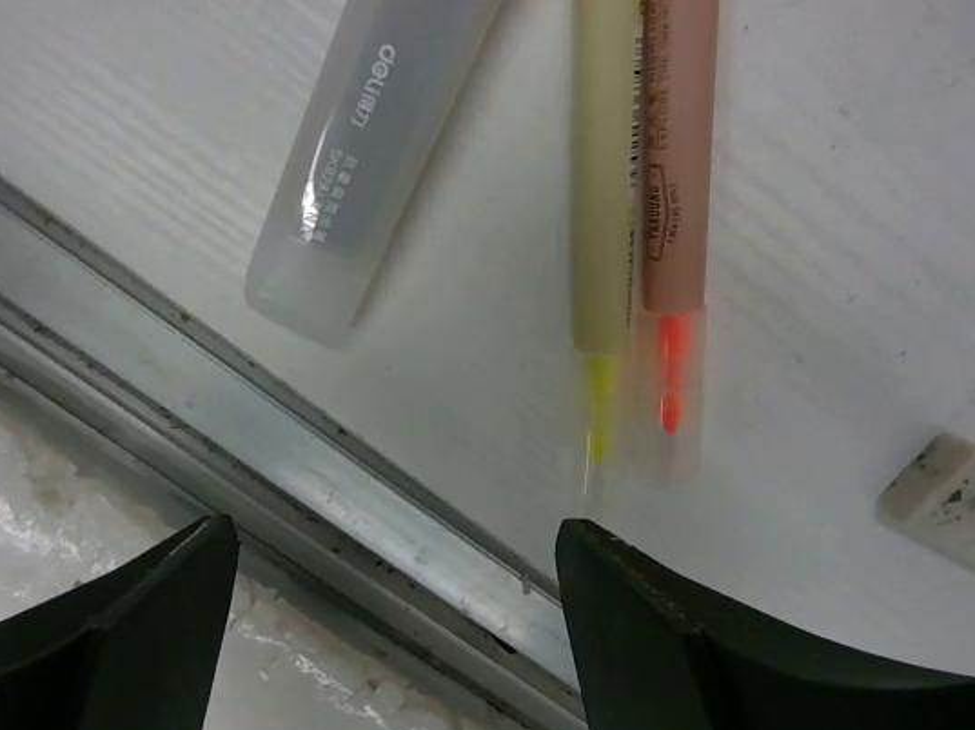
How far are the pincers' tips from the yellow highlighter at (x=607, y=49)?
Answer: 0.10 m
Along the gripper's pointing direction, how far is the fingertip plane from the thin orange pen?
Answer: 0.03 m
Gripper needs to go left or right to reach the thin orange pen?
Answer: right
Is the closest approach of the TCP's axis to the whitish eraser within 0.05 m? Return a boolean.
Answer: false
